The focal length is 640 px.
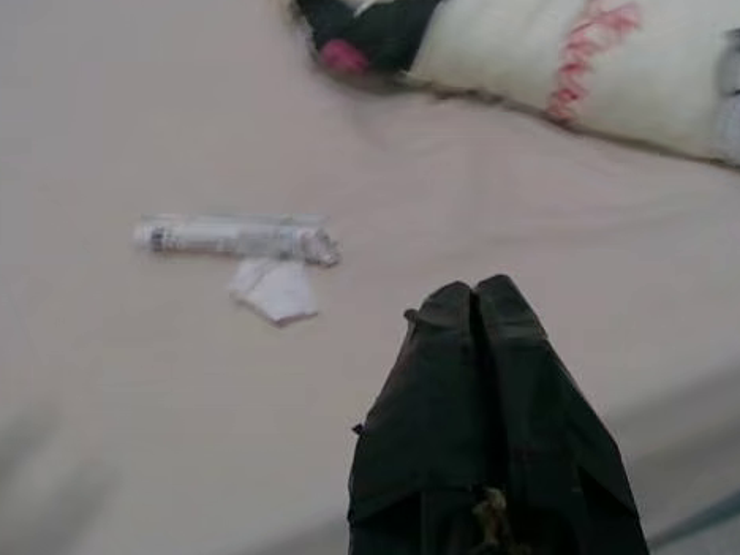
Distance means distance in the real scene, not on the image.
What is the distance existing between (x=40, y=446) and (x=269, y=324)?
0.151 m

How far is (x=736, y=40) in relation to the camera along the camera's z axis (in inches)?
15.42

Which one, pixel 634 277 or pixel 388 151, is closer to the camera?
pixel 634 277

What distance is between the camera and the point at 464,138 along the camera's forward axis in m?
0.481

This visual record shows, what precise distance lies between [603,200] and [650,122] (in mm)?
66

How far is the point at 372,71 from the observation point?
0.515m

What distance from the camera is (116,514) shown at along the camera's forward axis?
1.214ft

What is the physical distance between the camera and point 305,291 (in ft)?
1.396

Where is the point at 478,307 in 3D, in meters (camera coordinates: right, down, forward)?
(0.016, 0.004, 0.095)

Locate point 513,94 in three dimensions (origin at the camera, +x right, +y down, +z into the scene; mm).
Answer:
(109, -139, 471)

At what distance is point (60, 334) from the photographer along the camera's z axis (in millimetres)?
443

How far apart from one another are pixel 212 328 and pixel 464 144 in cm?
22.4

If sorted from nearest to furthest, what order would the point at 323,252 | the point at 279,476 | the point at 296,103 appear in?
the point at 279,476 < the point at 323,252 < the point at 296,103

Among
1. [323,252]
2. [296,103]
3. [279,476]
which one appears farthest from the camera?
[296,103]

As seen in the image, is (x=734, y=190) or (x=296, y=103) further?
(x=296, y=103)

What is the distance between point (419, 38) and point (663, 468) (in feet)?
1.131

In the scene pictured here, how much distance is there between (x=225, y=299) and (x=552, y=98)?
0.892 ft

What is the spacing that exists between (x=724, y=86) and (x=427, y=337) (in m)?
0.403

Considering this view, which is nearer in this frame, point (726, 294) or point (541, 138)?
point (726, 294)

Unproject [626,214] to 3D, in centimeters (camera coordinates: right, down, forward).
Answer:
(17.2, -4.2, 41.7)

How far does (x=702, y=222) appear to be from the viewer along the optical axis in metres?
0.403

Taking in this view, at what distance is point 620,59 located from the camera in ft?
1.377

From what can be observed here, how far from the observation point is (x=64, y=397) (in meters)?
0.416
